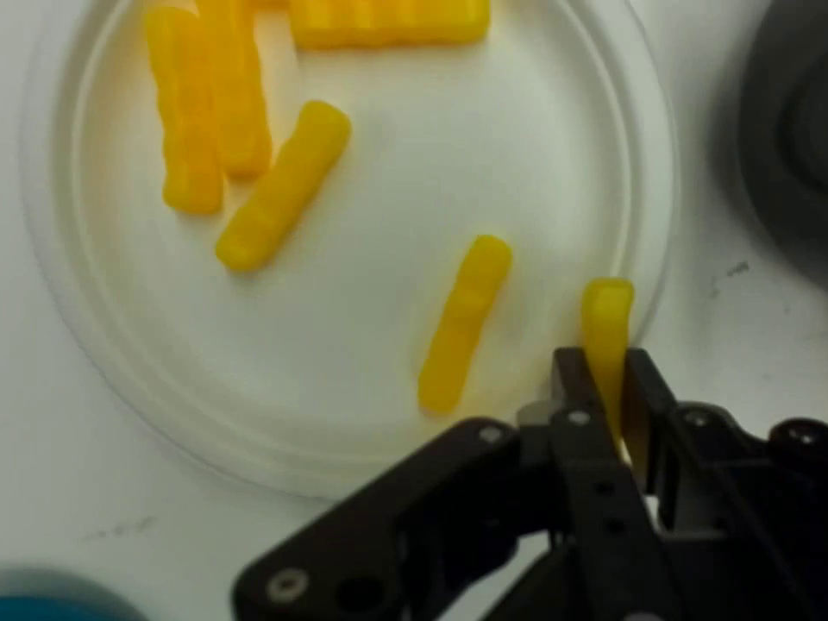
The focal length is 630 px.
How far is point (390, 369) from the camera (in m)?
0.191
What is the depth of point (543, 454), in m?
0.124
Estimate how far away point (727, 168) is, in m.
0.179
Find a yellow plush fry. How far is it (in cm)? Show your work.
Position in the image: (488, 260)
Opposite edges: (429, 410), (496, 237)
Apparent span = sqrt((496 - 429)^2 + (410 - 237)^2) = 186 px
Physical span: about 5.5 cm
Depth = focal length * physical span / apparent span = 630 * 5.5 / 186 = 18.6 cm
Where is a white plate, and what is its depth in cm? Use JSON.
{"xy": [511, 145], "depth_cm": 17.5}
